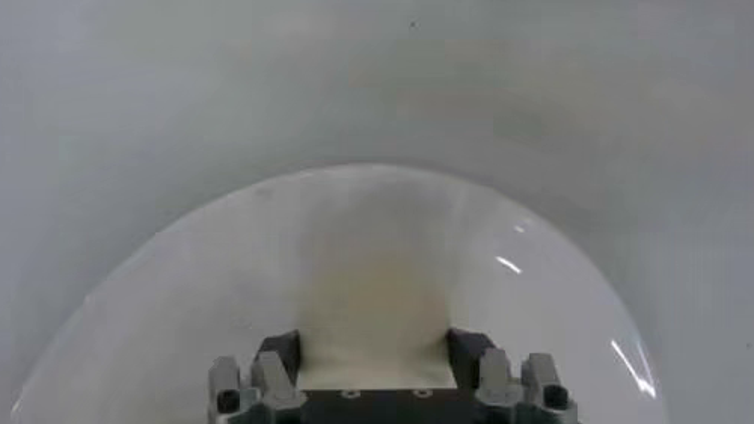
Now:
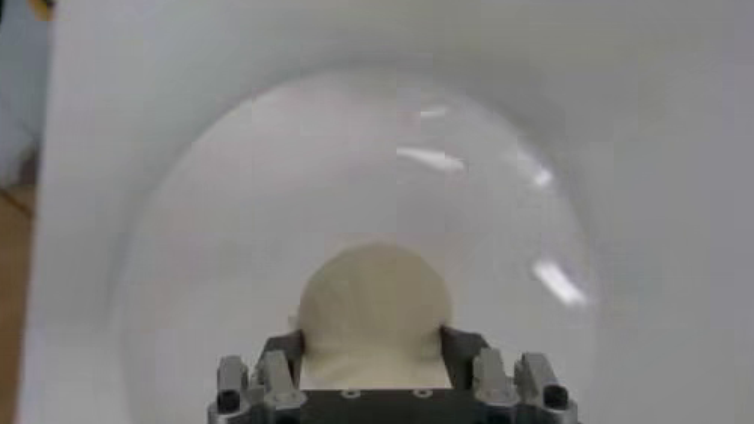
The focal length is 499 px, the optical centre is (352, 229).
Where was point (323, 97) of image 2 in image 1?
[295, 199]
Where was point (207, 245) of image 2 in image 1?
[129, 413]
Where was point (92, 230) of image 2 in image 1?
out of view
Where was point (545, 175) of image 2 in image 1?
[609, 295]
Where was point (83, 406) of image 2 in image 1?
out of view
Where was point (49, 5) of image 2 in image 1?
hidden
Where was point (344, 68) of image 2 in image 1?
[329, 148]
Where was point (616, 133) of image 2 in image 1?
[697, 222]
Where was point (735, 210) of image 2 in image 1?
out of view
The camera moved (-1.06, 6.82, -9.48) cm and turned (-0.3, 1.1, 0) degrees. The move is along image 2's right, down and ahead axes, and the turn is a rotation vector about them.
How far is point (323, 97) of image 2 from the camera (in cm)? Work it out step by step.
In image 1: (295, 199)
Lens distortion: small
Corrected for the turn = (295, 199) rotated by (0.3, -1.1, 0) degrees = (285, 196)
Parallax in y = 196 - 97 = 99 px
Pixels from centre = 196 - 229 = -33 px
Depth = (focal length * move down - pixels from centre * move ahead) / parallax = (499 * 6.82 - (-33) * (-9.48)) / 99 = (3403.18 - 312.84) / 99 = 3090.34 / 99 = 31.2 cm
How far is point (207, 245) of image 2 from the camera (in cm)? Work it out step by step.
In image 1: (129, 413)
Lens distortion: small
Corrected for the turn = (129, 413) rotated by (0.3, -1.1, 0) degrees = (118, 412)
Parallax in y = 412 - 245 = 167 px
Pixels from centre = 412 - 229 = 183 px
Depth = (focal length * move down - pixels from centre * move ahead) / parallax = (499 * 6.82 - 183 * (-9.48)) / 167 = (3403.18 - (-1734.84)) / 167 = 5138.02 / 167 = 30.8 cm
